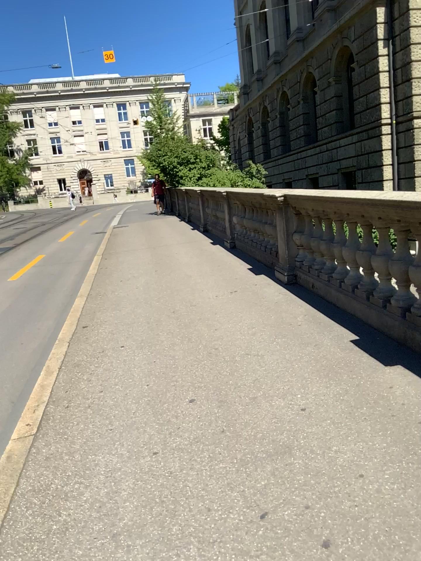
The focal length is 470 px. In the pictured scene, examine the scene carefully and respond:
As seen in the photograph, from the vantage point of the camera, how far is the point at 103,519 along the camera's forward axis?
6.64 ft

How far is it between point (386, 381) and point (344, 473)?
2.97 feet

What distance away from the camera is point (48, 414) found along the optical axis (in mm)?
3029

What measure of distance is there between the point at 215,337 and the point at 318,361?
1069 millimetres

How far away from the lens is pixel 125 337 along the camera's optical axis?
435 centimetres

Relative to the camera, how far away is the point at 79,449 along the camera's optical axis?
2.59m

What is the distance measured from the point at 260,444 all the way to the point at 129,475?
681 millimetres

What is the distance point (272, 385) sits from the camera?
304 cm

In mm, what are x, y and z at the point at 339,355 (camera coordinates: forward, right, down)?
(3338, 919, 545)

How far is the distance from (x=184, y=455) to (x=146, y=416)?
1.69 ft

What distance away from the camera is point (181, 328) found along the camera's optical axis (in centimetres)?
441

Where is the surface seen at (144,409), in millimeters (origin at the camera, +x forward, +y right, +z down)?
(2949, -421, 827)

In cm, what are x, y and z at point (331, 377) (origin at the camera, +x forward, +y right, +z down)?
(302, 78, 64)

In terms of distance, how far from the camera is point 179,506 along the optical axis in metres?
2.05

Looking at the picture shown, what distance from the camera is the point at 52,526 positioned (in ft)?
6.63

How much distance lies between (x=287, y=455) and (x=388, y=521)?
1.93 ft

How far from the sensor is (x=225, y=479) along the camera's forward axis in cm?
219
